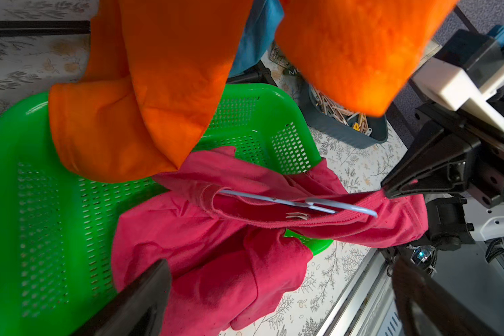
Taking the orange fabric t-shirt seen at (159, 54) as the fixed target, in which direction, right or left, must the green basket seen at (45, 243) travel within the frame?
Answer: right
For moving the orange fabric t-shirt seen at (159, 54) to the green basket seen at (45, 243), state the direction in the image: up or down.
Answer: down
